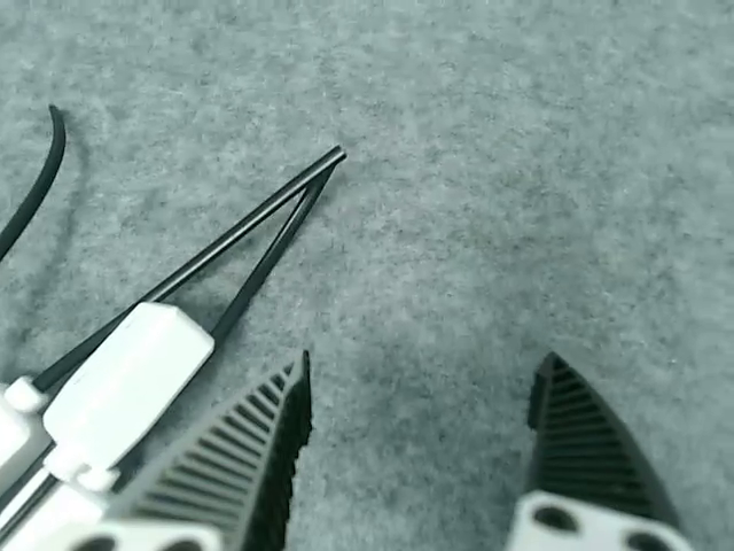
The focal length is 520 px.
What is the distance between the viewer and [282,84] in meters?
0.189

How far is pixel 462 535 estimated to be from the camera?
6.37 inches

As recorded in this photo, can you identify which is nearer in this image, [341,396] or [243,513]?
[243,513]

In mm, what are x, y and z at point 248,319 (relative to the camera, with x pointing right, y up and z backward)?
(-35, -15, -167)

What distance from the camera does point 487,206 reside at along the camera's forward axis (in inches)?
7.14

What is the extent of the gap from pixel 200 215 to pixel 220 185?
0.50 inches

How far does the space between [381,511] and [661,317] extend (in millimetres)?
113

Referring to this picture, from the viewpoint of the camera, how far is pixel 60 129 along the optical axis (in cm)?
17.6

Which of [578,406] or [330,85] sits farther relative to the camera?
[330,85]

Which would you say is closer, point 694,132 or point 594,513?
point 594,513

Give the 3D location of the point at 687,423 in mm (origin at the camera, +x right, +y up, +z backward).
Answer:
(110, -50, -173)

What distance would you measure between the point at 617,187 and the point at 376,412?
118 millimetres

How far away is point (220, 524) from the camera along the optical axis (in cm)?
7.6

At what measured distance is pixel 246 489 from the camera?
83 mm

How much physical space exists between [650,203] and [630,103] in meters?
0.042

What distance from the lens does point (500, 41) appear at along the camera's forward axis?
200 millimetres

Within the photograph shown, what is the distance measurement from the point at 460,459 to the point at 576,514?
0.094 meters

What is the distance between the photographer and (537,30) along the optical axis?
0.665 feet

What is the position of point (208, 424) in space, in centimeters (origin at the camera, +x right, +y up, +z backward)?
(-2.7, -2.8, -9.7)

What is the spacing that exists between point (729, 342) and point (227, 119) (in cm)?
19.1

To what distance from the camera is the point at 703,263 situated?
0.597 feet
